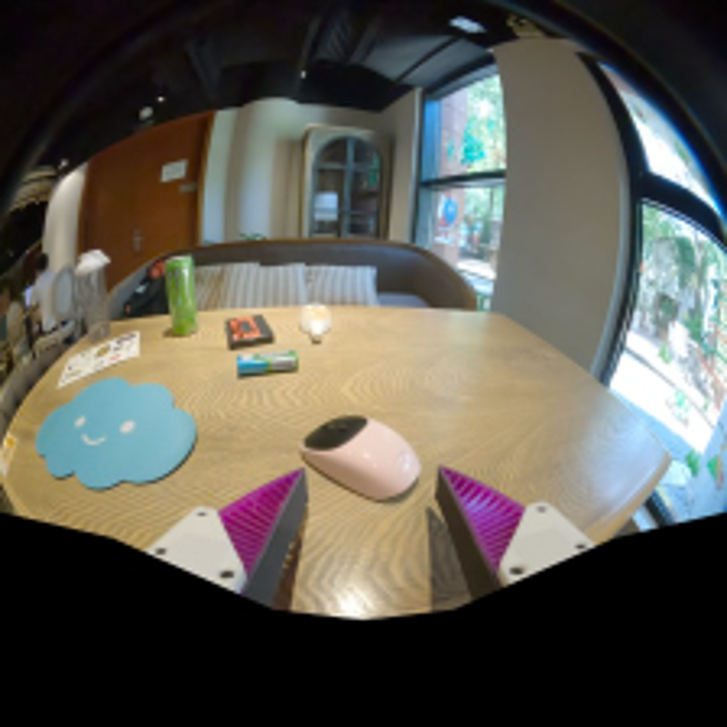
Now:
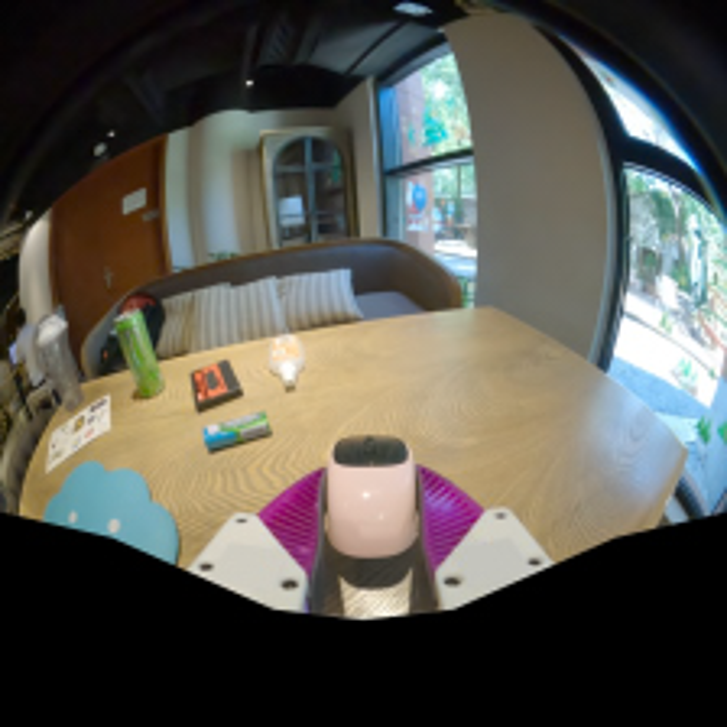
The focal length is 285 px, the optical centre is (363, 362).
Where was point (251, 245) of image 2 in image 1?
[282, 232]
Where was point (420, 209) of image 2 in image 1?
[449, 222]
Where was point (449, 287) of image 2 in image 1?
[466, 295]
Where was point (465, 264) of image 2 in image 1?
[484, 284]
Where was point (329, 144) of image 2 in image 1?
[371, 147]
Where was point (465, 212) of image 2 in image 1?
[493, 235]
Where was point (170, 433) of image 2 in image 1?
[201, 361]
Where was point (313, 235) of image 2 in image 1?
[342, 232]
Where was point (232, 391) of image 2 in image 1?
[264, 335]
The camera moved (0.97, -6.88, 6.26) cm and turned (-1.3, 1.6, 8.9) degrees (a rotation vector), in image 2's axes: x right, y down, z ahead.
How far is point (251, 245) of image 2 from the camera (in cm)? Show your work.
Match in image 1: (282, 232)
Lens distortion: too large to triangulate
Depth by eye ≈ 243.3 cm
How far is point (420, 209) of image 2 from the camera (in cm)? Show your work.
Match in image 1: (449, 222)
Lens distortion: too large to triangulate
Depth by eye ≈ 181.3 cm
